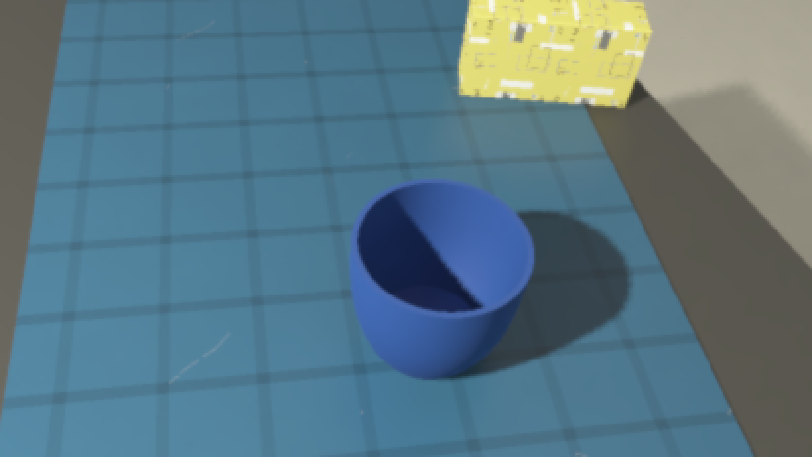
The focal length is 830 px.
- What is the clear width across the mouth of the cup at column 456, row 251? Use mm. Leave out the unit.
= 73
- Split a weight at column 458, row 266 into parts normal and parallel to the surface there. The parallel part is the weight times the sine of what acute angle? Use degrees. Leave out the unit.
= 73
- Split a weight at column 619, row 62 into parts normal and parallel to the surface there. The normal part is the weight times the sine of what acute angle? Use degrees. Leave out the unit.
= 0
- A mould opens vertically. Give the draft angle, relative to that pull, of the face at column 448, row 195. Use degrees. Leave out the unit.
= 1
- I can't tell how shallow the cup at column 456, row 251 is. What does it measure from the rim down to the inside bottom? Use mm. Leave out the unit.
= 62
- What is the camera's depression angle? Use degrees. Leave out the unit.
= 47
